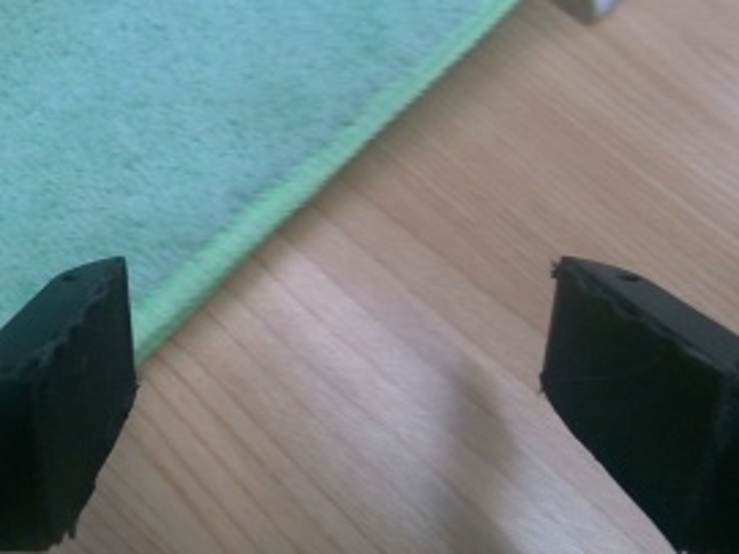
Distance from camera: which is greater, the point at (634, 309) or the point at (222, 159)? point at (222, 159)
